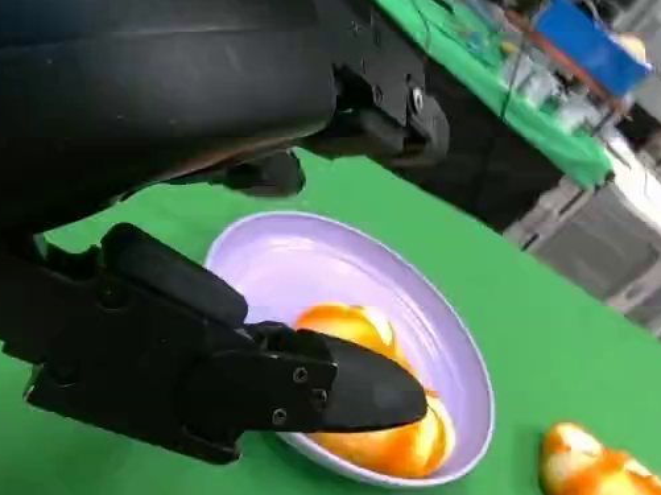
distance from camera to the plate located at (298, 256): 360 mm.
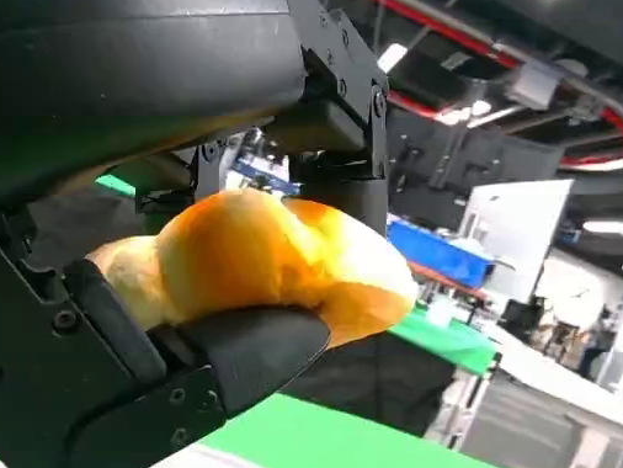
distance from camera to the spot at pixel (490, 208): 1579 mm.
